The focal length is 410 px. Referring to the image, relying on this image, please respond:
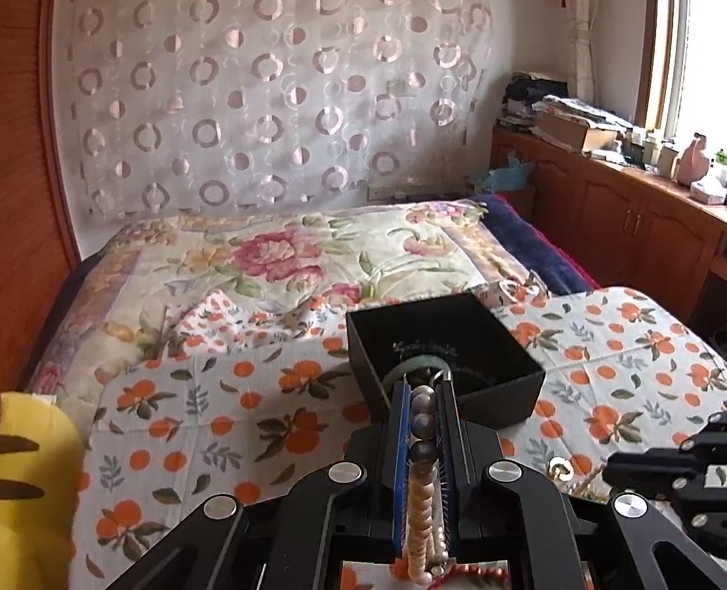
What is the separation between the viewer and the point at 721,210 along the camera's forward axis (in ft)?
3.27

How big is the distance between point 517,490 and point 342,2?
2.16m

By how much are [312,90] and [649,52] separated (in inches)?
67.66

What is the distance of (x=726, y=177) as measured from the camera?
1.09 m

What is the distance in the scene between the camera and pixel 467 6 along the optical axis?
1.73 metres

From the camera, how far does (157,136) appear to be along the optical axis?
175.8 centimetres

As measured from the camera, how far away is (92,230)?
1865 millimetres

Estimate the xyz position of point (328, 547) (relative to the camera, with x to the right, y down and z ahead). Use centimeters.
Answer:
(-0.8, 4.4, 6.0)

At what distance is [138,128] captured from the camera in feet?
5.59

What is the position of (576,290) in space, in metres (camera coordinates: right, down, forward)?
(0.578, -0.012, 0.991)

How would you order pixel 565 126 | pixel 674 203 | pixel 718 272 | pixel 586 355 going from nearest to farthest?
pixel 586 355 → pixel 718 272 → pixel 674 203 → pixel 565 126

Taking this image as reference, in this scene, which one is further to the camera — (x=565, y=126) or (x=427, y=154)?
(x=427, y=154)

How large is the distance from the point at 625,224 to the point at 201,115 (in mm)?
2012

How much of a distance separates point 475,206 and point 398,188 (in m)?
0.80

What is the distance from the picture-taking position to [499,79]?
199.4cm

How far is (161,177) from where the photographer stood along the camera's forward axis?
1.87m

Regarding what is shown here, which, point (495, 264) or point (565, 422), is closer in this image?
point (565, 422)

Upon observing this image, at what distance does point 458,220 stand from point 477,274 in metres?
0.39

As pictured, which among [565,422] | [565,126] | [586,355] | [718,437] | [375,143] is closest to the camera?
[718,437]

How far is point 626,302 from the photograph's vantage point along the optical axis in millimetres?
457

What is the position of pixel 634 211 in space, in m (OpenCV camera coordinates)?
(1.050, -0.333, 1.299)

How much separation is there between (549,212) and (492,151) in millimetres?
630

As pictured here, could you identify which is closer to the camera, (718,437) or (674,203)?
(718,437)
